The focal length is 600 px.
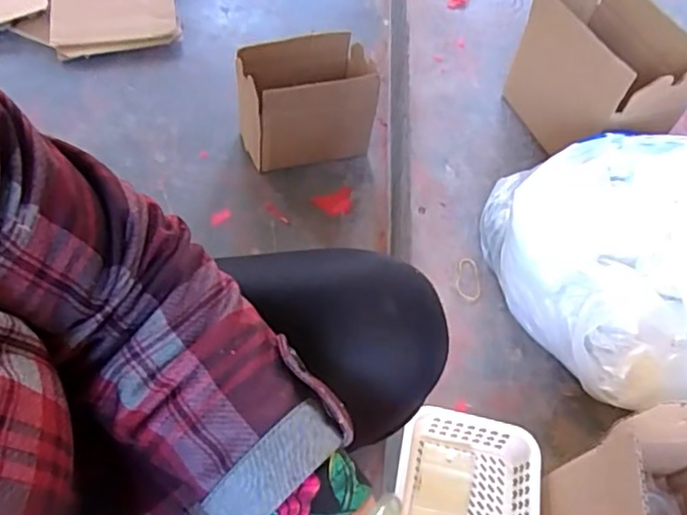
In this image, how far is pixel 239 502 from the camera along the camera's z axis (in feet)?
1.00

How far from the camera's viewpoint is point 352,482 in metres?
0.31

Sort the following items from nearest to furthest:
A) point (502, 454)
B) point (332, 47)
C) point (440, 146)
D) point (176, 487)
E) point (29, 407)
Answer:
point (29, 407)
point (176, 487)
point (502, 454)
point (440, 146)
point (332, 47)

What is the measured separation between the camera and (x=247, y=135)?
3.315 ft

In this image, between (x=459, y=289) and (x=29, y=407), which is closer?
(x=29, y=407)

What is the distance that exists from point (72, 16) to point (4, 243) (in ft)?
3.67

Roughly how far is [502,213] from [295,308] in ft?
1.30

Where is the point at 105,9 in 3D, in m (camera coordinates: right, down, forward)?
(-0.488, -0.510, 1.201)

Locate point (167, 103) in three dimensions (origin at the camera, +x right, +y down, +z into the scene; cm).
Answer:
(-34.0, -29.8, 113.7)

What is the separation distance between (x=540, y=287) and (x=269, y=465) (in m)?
0.39

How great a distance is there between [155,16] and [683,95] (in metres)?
0.97

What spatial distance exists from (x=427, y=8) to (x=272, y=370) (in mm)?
851

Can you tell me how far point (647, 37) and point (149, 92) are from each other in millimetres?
855

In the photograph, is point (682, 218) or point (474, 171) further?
point (474, 171)

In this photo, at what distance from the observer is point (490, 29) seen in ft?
3.17

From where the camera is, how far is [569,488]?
52.7 centimetres

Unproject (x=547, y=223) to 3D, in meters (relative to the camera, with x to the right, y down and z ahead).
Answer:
(0.214, -0.036, 0.643)

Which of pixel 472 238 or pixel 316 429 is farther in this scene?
pixel 472 238

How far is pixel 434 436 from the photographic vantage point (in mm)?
621

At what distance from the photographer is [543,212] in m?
0.65

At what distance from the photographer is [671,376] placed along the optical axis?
22.11 inches

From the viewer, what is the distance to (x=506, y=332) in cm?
69.7

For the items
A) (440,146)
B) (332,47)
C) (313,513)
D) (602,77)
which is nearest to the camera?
(313,513)
